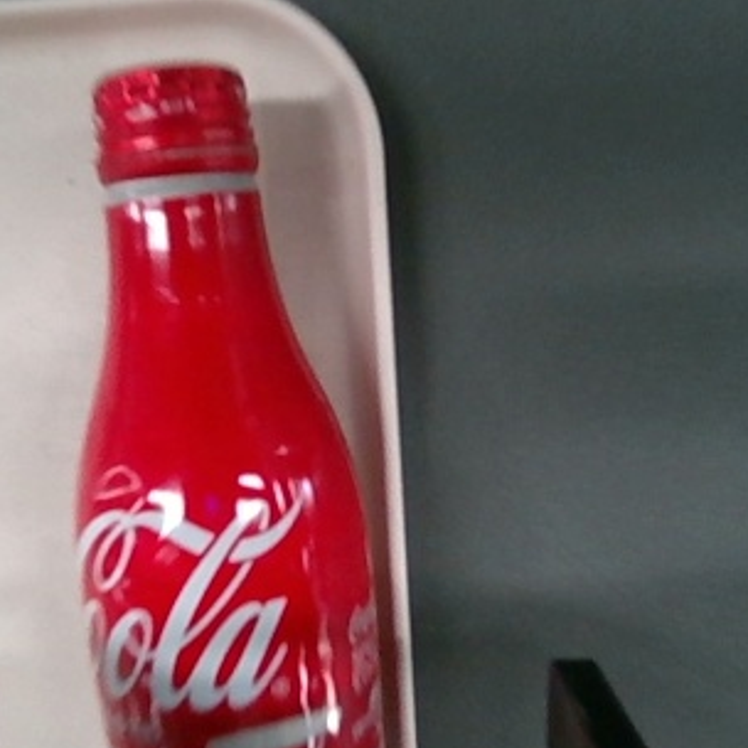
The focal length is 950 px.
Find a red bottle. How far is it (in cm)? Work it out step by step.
Location: (222, 535)
Opposite edges: (80, 531), (355, 494)
Apparent size = √((355 − 80)² + (531 − 494)²) = 277 px
True size ≈ 4.9 cm
Distance from the camera = focal length × true size ÷ apparent size = 950 × 4.9 ÷ 277 = 16.8 cm
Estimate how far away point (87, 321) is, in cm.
20.5
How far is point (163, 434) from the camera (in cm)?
15.8
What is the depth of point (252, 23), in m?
0.20
